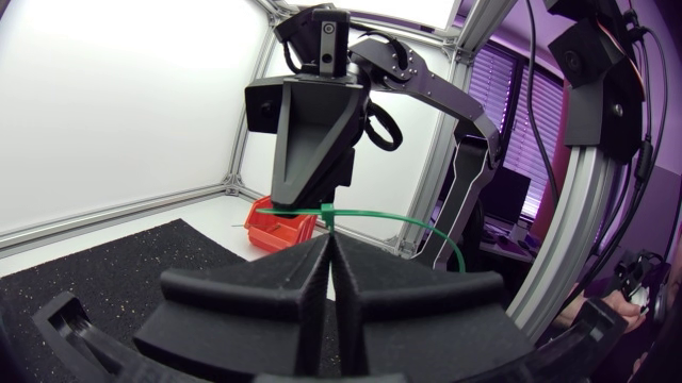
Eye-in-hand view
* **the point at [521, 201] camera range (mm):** 1506
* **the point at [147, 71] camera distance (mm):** 454
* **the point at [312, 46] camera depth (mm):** 196
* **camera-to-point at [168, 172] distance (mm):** 646
